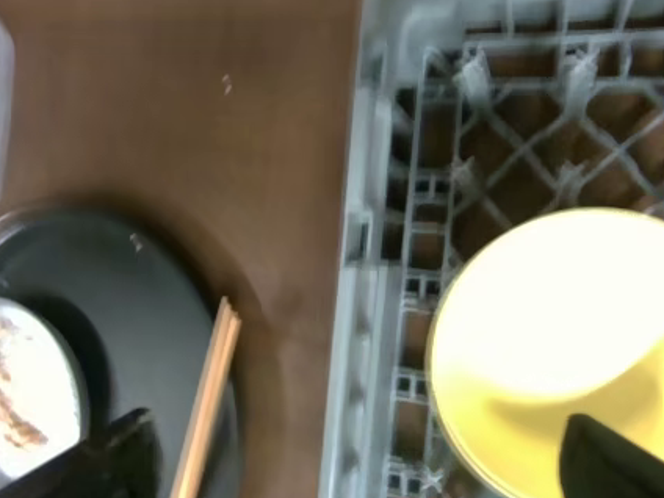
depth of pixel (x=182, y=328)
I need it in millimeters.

427 millimeters.

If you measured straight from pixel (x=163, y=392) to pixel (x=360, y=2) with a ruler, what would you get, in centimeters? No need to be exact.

35 centimeters.

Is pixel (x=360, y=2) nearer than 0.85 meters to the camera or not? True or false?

True.

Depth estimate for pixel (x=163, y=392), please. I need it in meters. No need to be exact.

0.43 meters.

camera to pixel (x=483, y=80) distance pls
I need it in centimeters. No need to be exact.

28 centimeters.

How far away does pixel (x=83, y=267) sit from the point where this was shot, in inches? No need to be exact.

18 inches.

